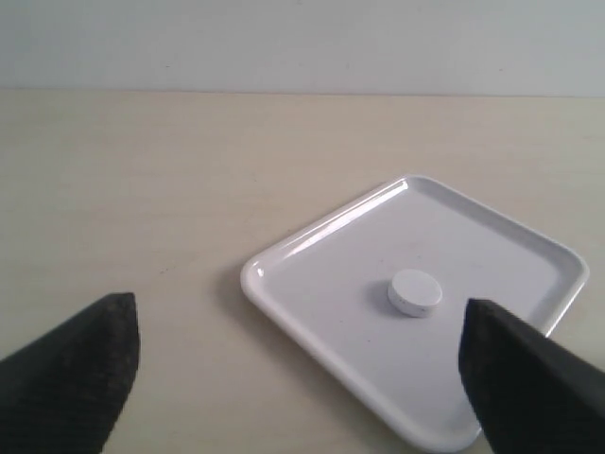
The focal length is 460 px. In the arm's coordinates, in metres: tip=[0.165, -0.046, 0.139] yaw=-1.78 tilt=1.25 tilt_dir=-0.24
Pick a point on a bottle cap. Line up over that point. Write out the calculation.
Bottle cap: pixel (415, 292)
Going straight down, the gripper lands: below the picture
Offset right in the picture ≈ 0.101 m
Offset up in the picture ≈ 0.164 m
Picture right, in the arm's axes = (cos(yaw), sin(yaw)) = (cos(-1.78), sin(-1.78)) = (-0.208, -0.978)
Picture up, in the arm's axes = (-sin(yaw), cos(yaw)) = (0.978, -0.208)
Move = offset right * picture right + offset up * picture up = 0.101 * (-0.208, -0.978) + 0.164 * (0.978, -0.208) = (0.139, -0.133) m
Goal = tip + move = (0.165, -0.046) + (0.139, -0.133) = (0.304, -0.179) m
Distance to move = sqrt(0.139^2 + (-0.133)^2) = 0.192 m
Lined up to begin with (within 0.02 m)? 0.192 >= 0.02, so no
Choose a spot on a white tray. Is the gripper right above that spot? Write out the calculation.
White tray: pixel (473, 241)
Going straight down, the gripper lands: below the picture
Offset right in the picture ≈ 0.177 m
Offset up in the picture ≈ 0.247 m
Picture right, in the arm's axes = (cos(yaw), sin(yaw)) = (cos(-1.78), sin(-1.78)) = (-0.208, -0.978)
Picture up, in the arm's axes = (-sin(yaw), cos(yaw)) = (0.978, -0.208)
Move = offset right * picture right + offset up * picture up = 0.177 * (-0.208, -0.978) + 0.247 * (0.978, -0.208) = (0.205, -0.224) m
Goal = tip + move = (0.165, -0.046) + (0.205, -0.224) = (0.370, -0.270) m
Distance to move = sqrt(0.205^2 + (-0.224)^2) = 0.304 m
Lined up (within 0.02 m)? 0.304 >= 0.02, so no
